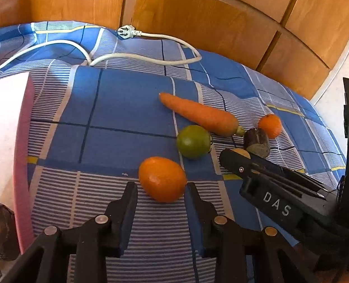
> Tell me if the green fruit seen at column 193, row 141 is farther away than the carrot seen at column 201, row 115. (yes/no)
no
> I need the actual distance from the dark cut chunk seen at column 256, row 143 to the carrot seen at column 201, row 115, not the on-screen one. (in millimeters)
73 mm
> Say which is more distant from the camera: the dark cut chunk seen at column 256, row 143 or pixel column 68, row 15.
pixel column 68, row 15
> Between pixel column 215, row 49 and pixel column 191, row 127, what's closest to the camera?
pixel column 191, row 127
> Order pixel column 153, row 56 and pixel column 230, row 22 by distance to the camera: which is closest?
pixel column 153, row 56
